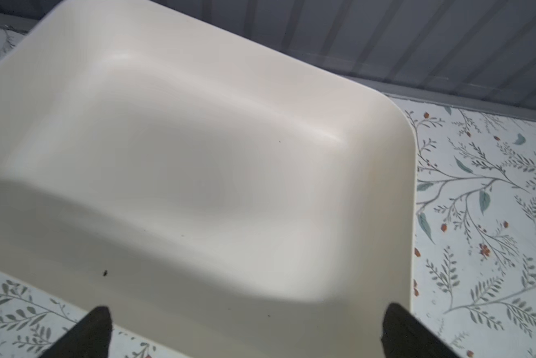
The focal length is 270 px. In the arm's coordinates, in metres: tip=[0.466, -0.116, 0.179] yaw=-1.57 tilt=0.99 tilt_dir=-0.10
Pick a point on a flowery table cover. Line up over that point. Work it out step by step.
Flowery table cover: pixel (523, 251)
Going straight down, the gripper lands at: (214, 325)
Error right in the image ≈ 0.341 m
Error up in the image ≈ 0.068 m
Image right, in the arm's axes = (cos(yaw), sin(yaw)) = (cos(-1.57), sin(-1.57)) = (0.001, -1.000)
Image up, in the arm's axes = (-sin(yaw), cos(yaw)) = (1.000, 0.001)
Move = error right × image right + error up × image up = 0.341 × (0.001, -1.000) + 0.068 × (1.000, 0.001) = (0.068, -0.341) m
Goal = tip + move = (0.466, -0.116) + (0.068, -0.341) = (0.534, -0.457) m
Distance to move = √(0.068² + (-0.341)²) = 0.348 m
Lined up before the move (within 0.02 m)? 0.348 ≥ 0.02, so no
